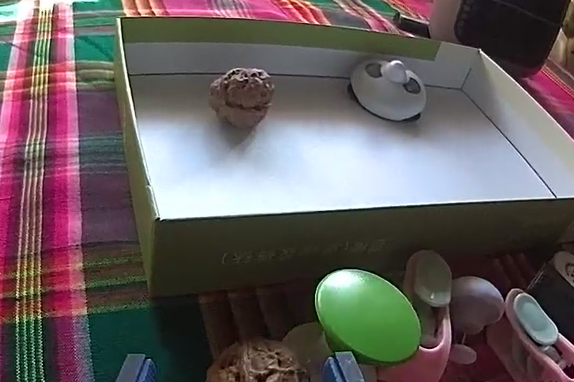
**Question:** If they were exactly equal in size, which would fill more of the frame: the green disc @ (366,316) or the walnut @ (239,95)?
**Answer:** the green disc

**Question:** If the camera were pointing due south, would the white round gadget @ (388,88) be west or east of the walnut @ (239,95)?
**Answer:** west

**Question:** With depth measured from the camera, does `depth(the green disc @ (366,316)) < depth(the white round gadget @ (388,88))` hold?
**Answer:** yes

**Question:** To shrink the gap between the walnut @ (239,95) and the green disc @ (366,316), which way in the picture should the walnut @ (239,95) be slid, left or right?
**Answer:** right

